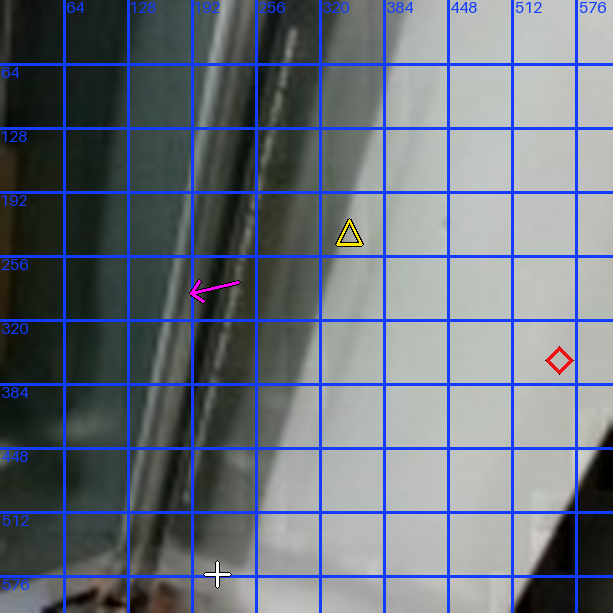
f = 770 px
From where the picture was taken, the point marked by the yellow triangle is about 21.6 centimeters away.
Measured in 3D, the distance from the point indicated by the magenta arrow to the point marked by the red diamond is 11.2 centimeters.
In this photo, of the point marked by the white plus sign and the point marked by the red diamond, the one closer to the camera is the point marked by the red diamond.
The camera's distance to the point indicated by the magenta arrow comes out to 23.6 centimeters.
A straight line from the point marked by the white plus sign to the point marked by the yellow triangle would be 14.5 centimeters long.
